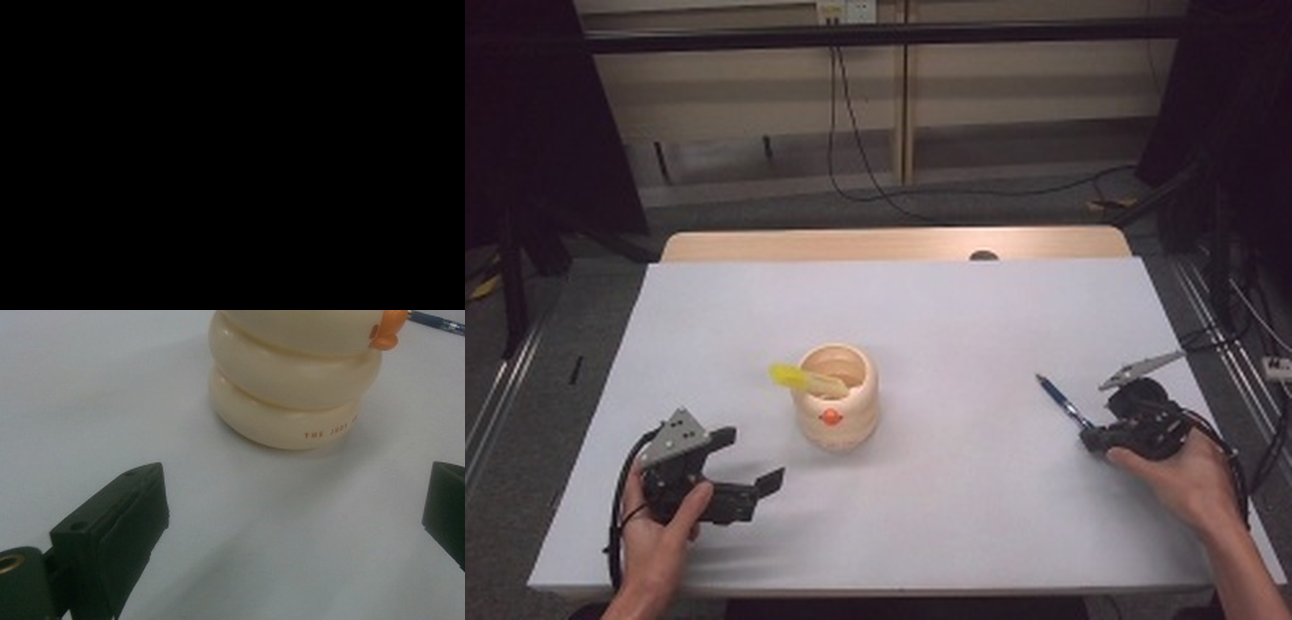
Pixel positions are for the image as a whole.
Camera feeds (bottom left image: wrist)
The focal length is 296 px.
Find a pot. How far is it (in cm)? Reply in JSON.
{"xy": [291, 382], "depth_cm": 14.5}
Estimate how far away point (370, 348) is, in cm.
13.9
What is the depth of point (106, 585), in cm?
6.1
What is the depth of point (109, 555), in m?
0.06
